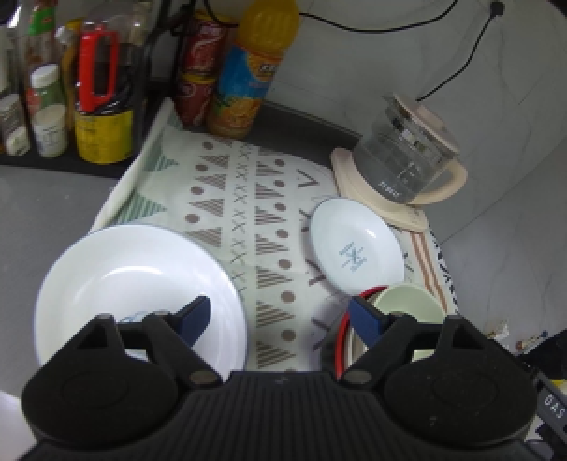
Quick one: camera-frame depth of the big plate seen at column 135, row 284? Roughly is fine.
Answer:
Depth: 24cm.
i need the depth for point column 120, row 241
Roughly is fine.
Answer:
Looks like 24cm.
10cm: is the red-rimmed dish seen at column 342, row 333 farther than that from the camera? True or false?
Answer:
true
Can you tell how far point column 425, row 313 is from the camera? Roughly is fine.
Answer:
Close to 27cm.
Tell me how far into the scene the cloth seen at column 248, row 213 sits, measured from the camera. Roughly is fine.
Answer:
I'd say 35cm.
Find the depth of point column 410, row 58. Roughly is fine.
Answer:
Somewhere near 37cm.
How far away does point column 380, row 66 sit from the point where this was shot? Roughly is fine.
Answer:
Depth: 39cm.
